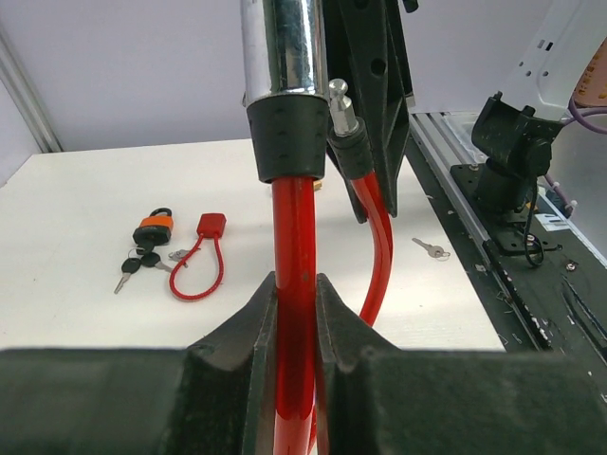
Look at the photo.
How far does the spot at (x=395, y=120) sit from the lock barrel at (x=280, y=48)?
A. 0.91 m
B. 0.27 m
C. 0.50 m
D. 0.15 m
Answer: D.
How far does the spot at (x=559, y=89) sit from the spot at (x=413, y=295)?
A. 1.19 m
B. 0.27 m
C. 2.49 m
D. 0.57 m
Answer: B.
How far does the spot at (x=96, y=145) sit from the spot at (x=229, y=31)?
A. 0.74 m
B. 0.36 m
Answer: B.
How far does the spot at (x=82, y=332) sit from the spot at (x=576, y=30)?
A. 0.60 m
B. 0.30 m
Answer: A.
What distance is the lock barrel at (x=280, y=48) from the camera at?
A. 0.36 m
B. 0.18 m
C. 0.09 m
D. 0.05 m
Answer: C.
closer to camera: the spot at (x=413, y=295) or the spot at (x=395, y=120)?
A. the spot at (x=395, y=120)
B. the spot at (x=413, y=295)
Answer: A.
